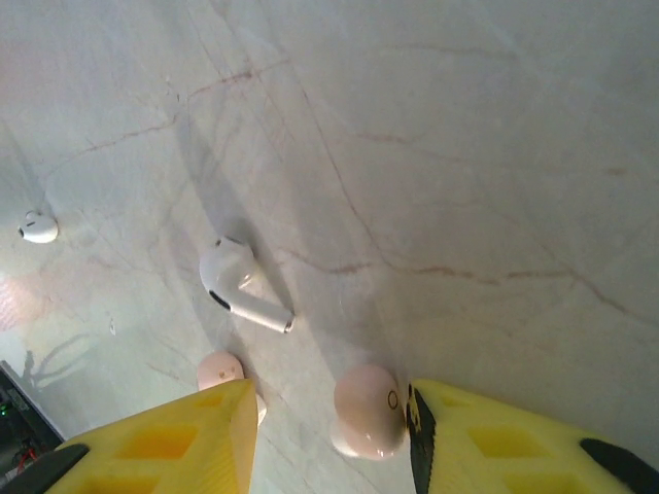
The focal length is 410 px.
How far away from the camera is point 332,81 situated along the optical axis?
0.09 metres

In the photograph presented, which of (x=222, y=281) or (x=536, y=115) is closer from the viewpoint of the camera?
(x=536, y=115)

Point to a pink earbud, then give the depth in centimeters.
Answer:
(369, 412), 9.0 centimeters

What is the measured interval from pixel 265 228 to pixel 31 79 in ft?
0.50

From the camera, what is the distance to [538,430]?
66 mm

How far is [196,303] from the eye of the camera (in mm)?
145

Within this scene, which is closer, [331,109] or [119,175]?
[331,109]

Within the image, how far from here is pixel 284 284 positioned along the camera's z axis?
0.369ft

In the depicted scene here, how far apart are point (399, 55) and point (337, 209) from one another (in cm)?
3.5

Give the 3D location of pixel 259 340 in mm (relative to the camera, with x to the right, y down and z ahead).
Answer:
(-20, 29, 127)

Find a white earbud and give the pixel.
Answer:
(242, 288)

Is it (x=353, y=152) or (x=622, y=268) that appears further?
(x=353, y=152)

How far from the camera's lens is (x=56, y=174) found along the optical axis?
0.20 metres

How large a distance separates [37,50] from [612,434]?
0.754 feet

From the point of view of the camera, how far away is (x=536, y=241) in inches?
2.72

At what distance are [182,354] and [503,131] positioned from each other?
0.14 meters

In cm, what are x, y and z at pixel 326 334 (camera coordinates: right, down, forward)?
(0.1, 2.3, 10.8)

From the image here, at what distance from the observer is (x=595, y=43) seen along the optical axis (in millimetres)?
57

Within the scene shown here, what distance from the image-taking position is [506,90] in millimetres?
66
